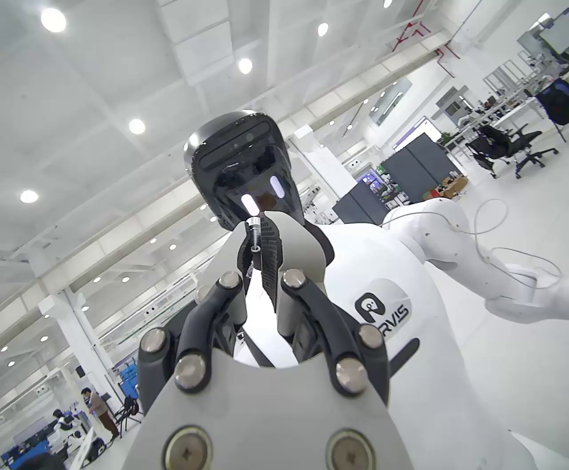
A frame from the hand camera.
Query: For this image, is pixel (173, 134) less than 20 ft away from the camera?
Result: yes
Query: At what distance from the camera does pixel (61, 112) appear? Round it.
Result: approx. 8 ft
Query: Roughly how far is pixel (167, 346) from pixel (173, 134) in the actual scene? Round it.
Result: approx. 14 ft
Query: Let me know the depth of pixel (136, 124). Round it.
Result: approx. 11 ft
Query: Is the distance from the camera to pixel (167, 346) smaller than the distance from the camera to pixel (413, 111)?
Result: yes
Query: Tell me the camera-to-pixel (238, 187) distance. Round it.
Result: approx. 1 ft
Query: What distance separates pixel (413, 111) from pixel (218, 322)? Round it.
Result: approx. 22 ft
